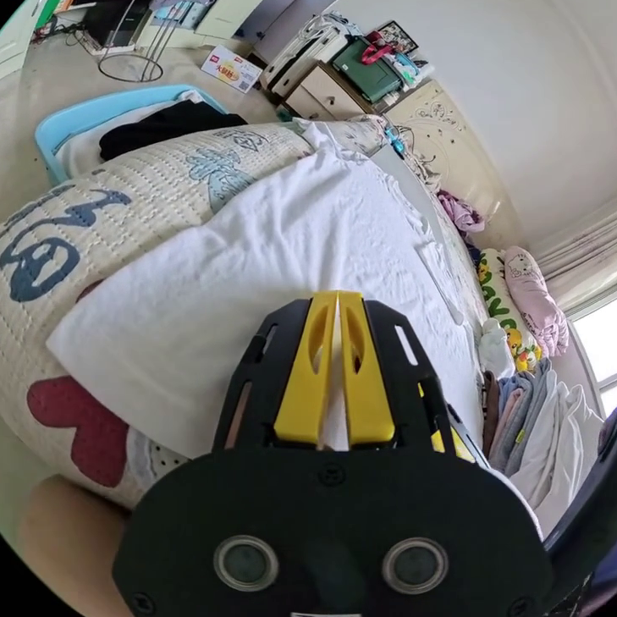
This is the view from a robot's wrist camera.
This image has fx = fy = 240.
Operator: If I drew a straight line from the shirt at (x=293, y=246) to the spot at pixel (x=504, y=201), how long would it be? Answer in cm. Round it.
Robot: Just about 252 cm.
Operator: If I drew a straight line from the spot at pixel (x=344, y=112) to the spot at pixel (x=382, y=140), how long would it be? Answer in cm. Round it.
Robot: Just about 46 cm.
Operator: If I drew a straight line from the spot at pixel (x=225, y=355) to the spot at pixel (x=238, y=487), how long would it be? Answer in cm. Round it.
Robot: Just about 8 cm.
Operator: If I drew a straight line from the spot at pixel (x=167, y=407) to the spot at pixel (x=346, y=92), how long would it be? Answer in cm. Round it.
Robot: Just about 180 cm.
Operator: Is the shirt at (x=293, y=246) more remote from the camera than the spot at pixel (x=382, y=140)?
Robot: nope
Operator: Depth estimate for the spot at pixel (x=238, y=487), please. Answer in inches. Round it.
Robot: Depth: 2 in.
